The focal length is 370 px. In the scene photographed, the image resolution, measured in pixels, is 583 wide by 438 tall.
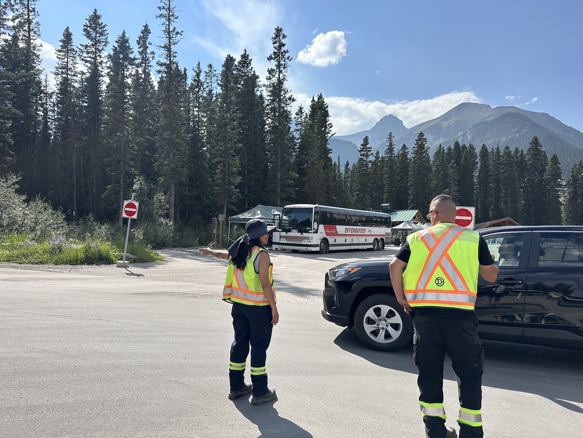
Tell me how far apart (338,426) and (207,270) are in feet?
40.4

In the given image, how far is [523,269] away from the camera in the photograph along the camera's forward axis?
4641mm

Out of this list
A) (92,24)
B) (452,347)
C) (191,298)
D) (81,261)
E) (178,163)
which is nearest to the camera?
(452,347)

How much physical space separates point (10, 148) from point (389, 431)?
6219cm

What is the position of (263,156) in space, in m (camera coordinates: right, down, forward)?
(-4.21, -9.31, 54.25)

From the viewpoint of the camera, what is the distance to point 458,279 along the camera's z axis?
2746 millimetres

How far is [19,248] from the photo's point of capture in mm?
15430

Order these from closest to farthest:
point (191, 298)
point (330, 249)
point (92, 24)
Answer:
point (191, 298) → point (330, 249) → point (92, 24)

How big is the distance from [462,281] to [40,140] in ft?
214

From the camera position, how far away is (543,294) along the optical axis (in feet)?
14.7

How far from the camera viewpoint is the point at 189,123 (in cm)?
5494

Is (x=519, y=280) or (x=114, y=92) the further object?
(x=114, y=92)

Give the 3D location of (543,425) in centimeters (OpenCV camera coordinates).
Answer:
(222, 182, 323)

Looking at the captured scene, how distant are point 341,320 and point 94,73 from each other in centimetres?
5938

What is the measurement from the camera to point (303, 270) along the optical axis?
16234 millimetres

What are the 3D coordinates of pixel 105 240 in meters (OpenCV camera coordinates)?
(-9.36, 1.06, 18.41)

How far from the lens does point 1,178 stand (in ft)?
69.1

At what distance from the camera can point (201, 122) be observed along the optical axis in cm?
5525

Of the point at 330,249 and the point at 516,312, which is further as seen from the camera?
the point at 330,249

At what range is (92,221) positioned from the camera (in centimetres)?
2872

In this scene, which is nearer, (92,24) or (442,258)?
(442,258)

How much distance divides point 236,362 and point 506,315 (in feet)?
11.2

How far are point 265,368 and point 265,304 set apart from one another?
2.09 feet
